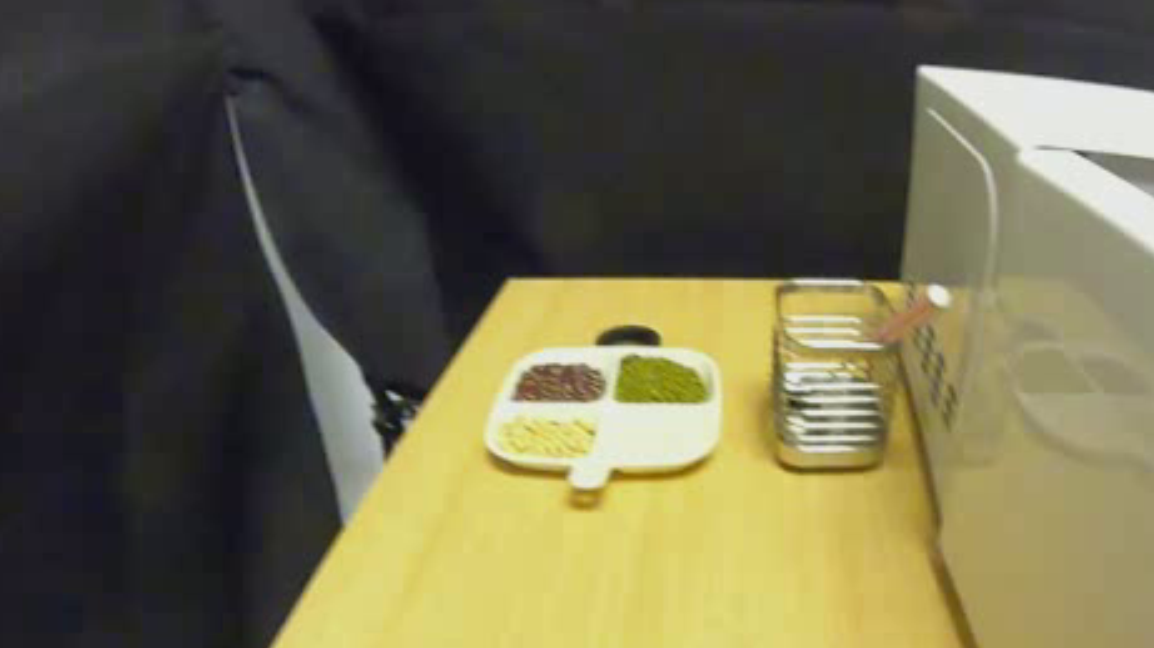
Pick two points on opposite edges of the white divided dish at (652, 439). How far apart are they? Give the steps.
Actual span: about 15.6 cm
Edges: (489, 419), (719, 419)
Apparent span = 719 - 489 = 230 px
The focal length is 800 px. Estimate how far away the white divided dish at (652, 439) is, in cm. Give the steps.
Distance from the camera = focal length * actual span / apparent span = 800 * 15.6 / 230 = 54.3 cm
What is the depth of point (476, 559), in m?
0.43
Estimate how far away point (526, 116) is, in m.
0.79
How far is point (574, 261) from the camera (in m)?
0.89
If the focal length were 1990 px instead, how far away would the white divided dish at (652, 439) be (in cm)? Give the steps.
Distance from the camera = focal length * actual span / apparent span = 1990 * 15.6 / 230 = 135.0 cm
